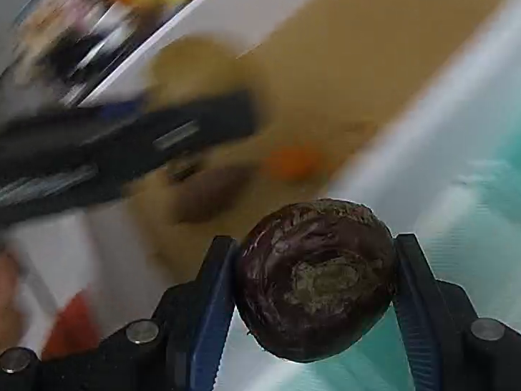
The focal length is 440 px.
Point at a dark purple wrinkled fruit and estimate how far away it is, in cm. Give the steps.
Location: (314, 276)
Edges: (234, 294), (396, 266)
Span in pixels = √((396 - 234)² + (294 - 266)²) = 164 px
Physical span ≈ 4.2 cm
Distance from the camera = focal length · physical span / span in pixels = 440 · 4.2 / 164 = 11.3 cm
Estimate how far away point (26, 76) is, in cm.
115.3
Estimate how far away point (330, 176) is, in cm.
36.3
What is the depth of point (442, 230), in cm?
30.4
